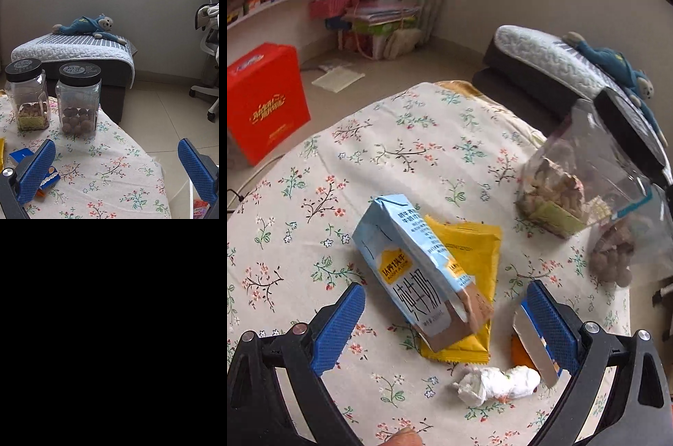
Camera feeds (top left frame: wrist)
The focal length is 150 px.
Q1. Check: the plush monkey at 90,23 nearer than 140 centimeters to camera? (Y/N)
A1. Y

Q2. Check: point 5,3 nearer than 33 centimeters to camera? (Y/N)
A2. N

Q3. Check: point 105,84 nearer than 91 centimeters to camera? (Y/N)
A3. Y

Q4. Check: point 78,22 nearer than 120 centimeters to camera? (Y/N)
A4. Y

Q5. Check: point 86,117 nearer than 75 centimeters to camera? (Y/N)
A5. Y

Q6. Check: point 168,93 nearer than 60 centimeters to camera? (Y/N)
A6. N

